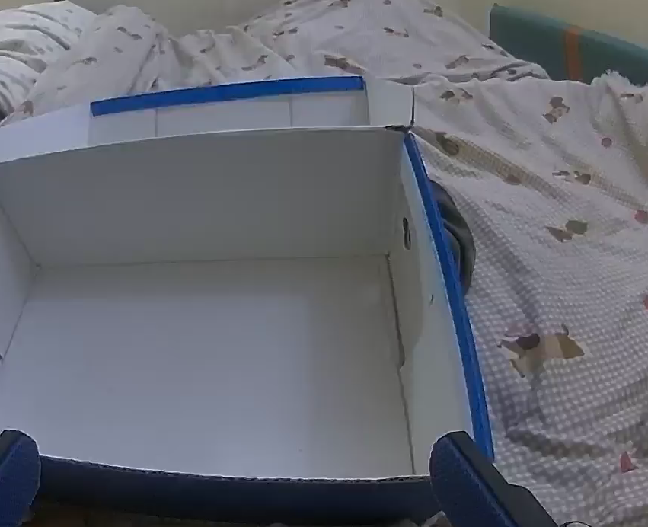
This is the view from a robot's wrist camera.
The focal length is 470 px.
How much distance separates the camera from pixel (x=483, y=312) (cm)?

39.2 cm

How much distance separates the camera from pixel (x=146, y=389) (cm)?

30.8 cm

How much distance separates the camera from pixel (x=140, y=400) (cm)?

30.2 cm

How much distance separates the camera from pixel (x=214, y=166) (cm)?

32.9 cm

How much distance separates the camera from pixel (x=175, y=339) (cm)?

34.0 cm

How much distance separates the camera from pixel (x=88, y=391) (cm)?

30.5 cm

